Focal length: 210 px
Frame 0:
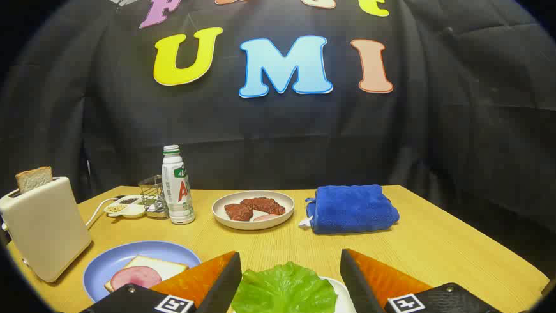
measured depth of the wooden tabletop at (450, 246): 27.3 cm
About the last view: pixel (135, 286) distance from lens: 6.4 cm
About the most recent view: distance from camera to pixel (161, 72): 77.8 cm
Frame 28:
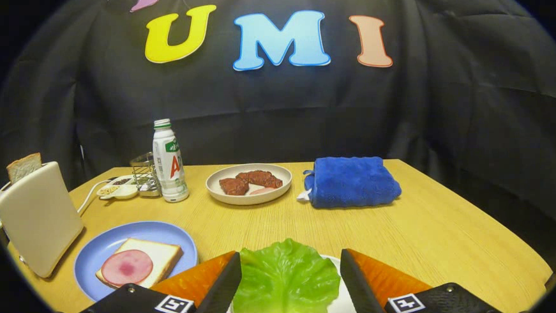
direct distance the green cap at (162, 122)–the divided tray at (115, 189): 29.9 cm
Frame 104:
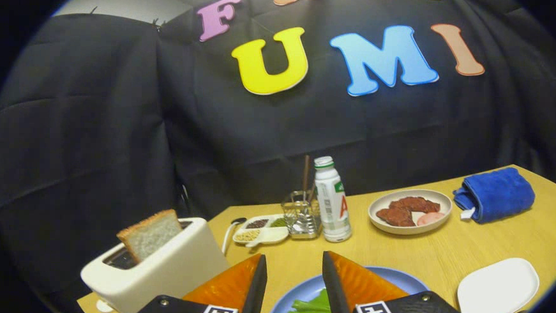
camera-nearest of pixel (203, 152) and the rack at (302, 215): The rack at (302, 215)
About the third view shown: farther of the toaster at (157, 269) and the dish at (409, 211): The dish
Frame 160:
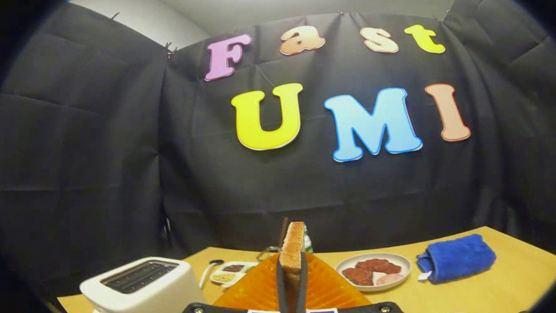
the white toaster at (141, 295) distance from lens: 17.6 cm
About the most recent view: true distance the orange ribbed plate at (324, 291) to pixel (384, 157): 77.2 cm
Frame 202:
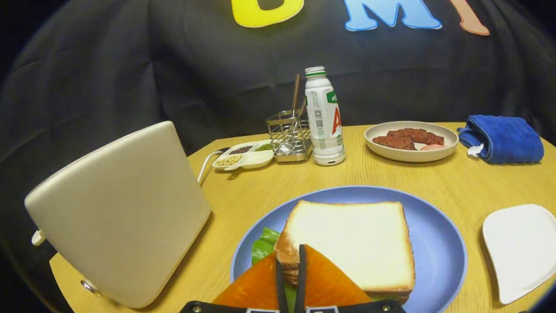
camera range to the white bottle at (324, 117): 36.8 cm
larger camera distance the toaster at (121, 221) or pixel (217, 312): The toaster at (121, 221)
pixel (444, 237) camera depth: 13.5 cm
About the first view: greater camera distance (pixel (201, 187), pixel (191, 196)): Pixel (201, 187)
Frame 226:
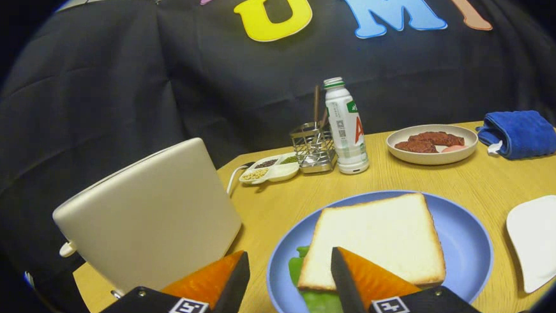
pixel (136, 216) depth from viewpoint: 14.9 cm
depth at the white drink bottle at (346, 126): 36.9 cm
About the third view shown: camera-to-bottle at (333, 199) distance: 40.2 cm
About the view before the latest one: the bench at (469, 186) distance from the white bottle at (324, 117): 29.0 cm
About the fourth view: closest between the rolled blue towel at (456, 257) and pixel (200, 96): The rolled blue towel at (456, 257)
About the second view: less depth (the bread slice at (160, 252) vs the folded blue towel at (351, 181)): The bread slice
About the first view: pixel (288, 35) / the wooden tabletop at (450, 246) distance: 99.9 cm
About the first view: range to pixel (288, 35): 76.8 cm
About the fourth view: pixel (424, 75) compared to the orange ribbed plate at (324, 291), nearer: The orange ribbed plate at (324, 291)
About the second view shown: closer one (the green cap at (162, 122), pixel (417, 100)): The green cap at (162, 122)
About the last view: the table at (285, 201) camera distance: 36.9 cm
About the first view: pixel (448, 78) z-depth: 61.3 cm
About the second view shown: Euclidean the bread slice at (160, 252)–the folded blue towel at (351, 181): 37.2 cm
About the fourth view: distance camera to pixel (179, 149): 99.1 cm
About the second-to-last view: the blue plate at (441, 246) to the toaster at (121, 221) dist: 29.8 cm
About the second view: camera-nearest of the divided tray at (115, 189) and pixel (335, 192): Pixel (335, 192)
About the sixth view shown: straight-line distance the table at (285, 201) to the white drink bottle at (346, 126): 19.5 cm
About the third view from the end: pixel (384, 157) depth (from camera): 74.3 cm
